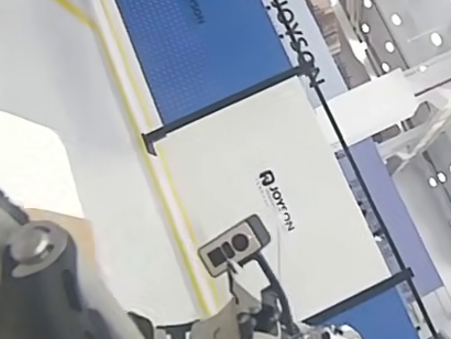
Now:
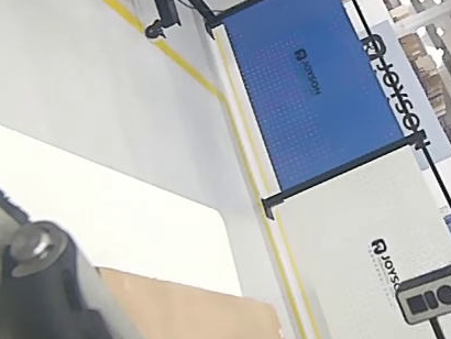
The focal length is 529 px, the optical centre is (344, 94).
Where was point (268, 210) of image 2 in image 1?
[150, 146]
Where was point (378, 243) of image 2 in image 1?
[266, 175]
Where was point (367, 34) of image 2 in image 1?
out of view
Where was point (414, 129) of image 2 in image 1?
[305, 64]
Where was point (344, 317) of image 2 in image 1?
hidden
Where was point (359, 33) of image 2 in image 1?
out of view
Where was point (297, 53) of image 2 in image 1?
out of view
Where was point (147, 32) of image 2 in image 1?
out of view
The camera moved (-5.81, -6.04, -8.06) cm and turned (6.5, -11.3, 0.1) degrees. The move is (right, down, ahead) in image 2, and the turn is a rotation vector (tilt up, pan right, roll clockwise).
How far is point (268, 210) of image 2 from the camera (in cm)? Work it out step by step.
In image 1: (150, 146)
Lens distortion: small
Corrected for the turn = (150, 146) rotated by (-6.5, 11.3, -0.1) degrees = (260, 204)
Parallax in x = 260 − 268 = -8 px, too small to triangulate
Estimated depth ≈ 344.9 cm
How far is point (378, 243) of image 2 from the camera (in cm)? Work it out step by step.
In image 1: (266, 175)
Lens distortion: small
Corrected for the turn = (266, 175) rotated by (-6.5, 11.3, -0.1) degrees = (371, 237)
Parallax in x = 371 − 378 = -7 px, too small to triangulate
Estimated depth ≈ 322.0 cm
